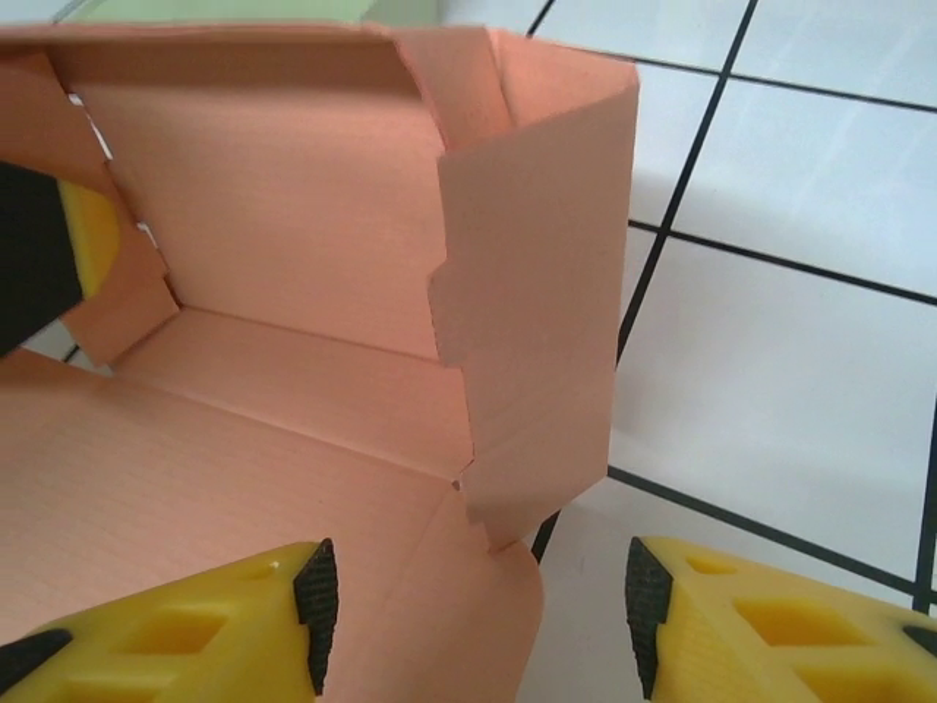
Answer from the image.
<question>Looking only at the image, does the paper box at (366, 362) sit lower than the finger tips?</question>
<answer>no</answer>
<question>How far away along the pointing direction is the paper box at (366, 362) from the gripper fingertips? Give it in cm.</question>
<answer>11.2</answer>
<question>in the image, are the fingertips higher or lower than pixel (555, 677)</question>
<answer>higher</answer>
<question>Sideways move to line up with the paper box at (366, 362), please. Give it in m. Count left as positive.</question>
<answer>+0.038</answer>
